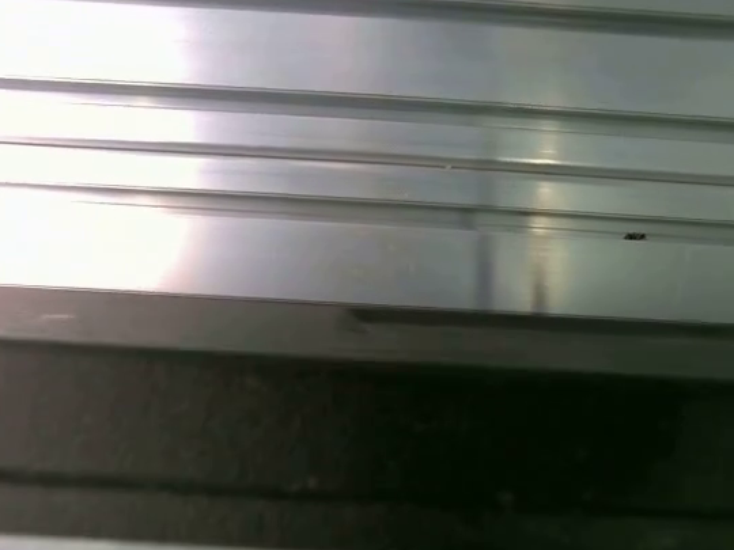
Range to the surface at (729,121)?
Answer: 215 mm
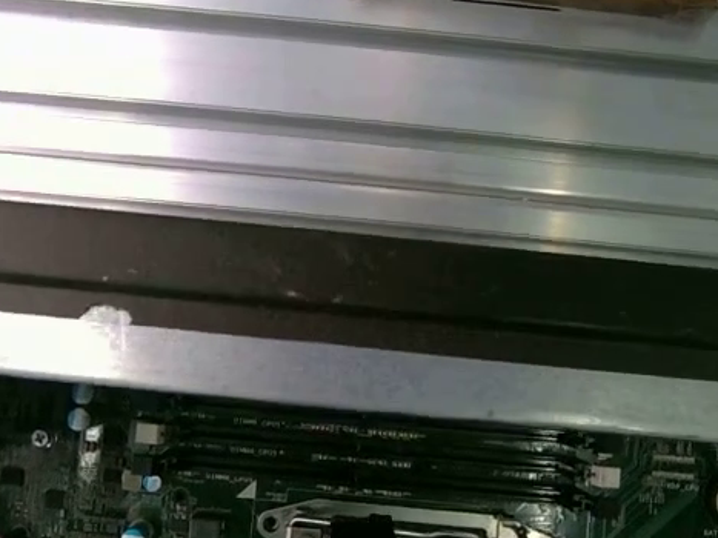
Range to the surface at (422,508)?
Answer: 204 mm
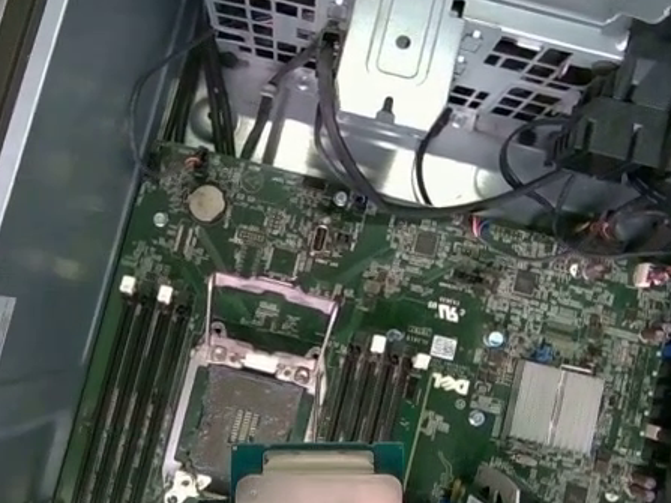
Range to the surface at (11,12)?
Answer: 180 mm
